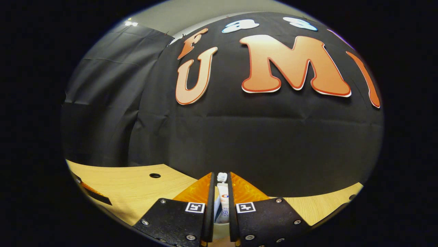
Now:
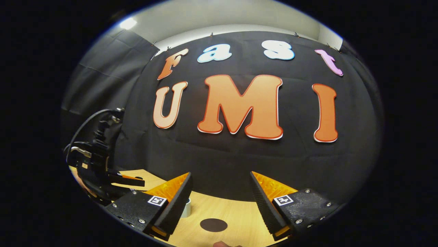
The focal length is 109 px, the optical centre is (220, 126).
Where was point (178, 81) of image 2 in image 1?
[204, 50]
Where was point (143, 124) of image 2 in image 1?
[163, 108]
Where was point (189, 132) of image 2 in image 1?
[227, 100]
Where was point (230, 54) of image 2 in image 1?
[257, 24]
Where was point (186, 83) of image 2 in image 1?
[215, 48]
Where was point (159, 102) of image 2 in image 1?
[182, 76]
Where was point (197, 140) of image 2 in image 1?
[242, 107]
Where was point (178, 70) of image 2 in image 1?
[201, 44]
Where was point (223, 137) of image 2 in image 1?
[282, 98]
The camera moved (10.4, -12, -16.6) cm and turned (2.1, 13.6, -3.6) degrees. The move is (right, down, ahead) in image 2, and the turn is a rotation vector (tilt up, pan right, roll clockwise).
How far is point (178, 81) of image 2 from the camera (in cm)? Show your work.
In image 1: (204, 50)
Lens distortion: too large to triangulate
Depth ≈ 59.4 cm
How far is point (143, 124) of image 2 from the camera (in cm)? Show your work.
In image 1: (163, 108)
Lens distortion: too large to triangulate
Depth ≈ 66.4 cm
